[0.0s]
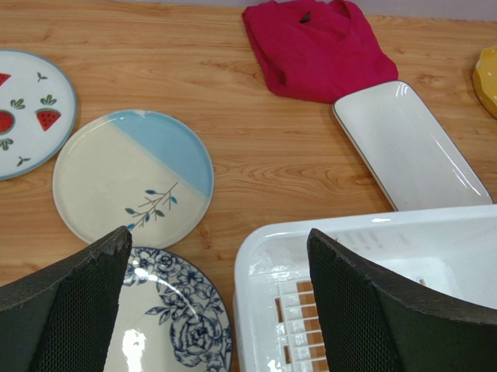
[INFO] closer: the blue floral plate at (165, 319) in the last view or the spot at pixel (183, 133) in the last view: The blue floral plate at (165, 319) in the last view.
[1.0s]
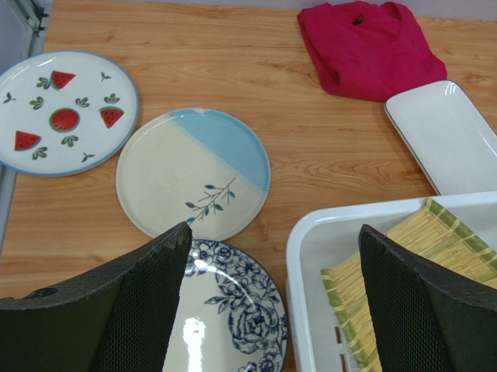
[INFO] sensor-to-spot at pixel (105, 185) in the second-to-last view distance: 451 mm.
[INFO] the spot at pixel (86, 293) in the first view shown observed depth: 96 mm.
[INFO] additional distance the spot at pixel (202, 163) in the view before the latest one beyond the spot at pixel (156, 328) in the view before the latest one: 93 mm.
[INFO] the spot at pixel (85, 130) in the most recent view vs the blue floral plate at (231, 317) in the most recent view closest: The blue floral plate at (231, 317) in the most recent view.
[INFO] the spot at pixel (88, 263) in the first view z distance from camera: 99 mm.
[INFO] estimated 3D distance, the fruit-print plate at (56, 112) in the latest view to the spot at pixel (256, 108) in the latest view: 290 mm.
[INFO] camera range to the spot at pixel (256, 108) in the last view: 535 mm.
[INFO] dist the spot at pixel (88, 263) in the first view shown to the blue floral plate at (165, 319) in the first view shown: 334 mm.
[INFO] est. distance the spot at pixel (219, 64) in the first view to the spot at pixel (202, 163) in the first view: 188 mm.
